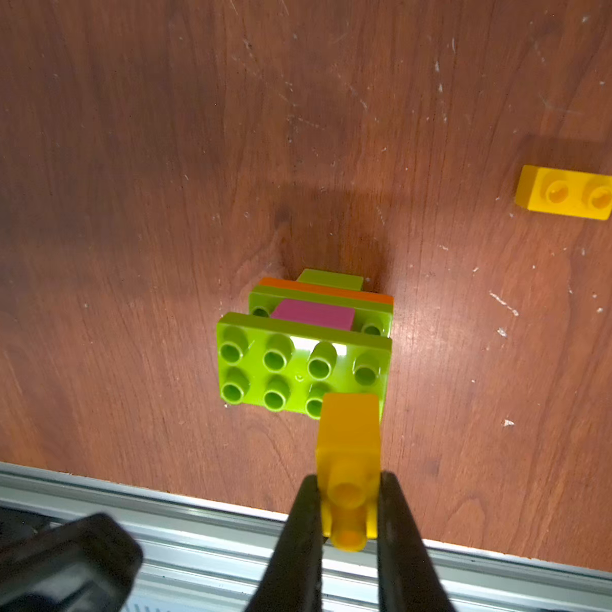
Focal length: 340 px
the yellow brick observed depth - 8.5 centimeters.
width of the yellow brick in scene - 1.6 centimeters.
